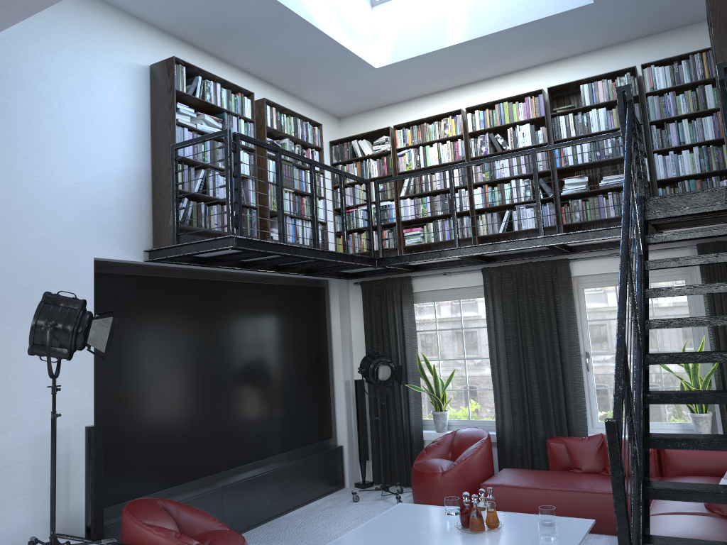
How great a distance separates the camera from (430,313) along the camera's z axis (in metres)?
7.40

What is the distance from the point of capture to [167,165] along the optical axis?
5.21m

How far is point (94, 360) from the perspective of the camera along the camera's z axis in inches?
187

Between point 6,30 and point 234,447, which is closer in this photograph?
point 6,30

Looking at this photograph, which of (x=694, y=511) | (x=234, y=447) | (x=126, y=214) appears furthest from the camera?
(x=234, y=447)

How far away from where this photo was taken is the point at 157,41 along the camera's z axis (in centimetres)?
556

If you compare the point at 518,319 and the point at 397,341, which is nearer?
the point at 518,319

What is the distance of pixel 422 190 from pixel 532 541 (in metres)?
3.91

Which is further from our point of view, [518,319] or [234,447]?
[518,319]

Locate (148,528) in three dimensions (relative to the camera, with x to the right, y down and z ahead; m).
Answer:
(-1.34, 1.75, 3.91)

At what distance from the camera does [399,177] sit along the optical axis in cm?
655

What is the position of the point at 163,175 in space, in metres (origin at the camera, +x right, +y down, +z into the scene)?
(-1.66, -0.59, 5.22)

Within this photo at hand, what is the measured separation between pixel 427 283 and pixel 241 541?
3749 millimetres

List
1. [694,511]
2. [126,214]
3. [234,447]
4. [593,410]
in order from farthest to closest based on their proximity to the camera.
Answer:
[593,410] > [234,447] > [126,214] > [694,511]

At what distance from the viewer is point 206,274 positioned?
5.87 meters

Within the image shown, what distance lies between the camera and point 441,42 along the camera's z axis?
6320mm

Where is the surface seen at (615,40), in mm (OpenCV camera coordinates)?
(2552, -2096, 6362)

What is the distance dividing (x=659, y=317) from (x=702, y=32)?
279 centimetres

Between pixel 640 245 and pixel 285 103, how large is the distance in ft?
14.8

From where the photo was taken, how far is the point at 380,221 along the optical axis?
6629 mm

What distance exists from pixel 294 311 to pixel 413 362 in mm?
1488

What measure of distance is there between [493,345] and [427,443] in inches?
55.2

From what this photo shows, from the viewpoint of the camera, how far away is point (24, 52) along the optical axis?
4.44 m
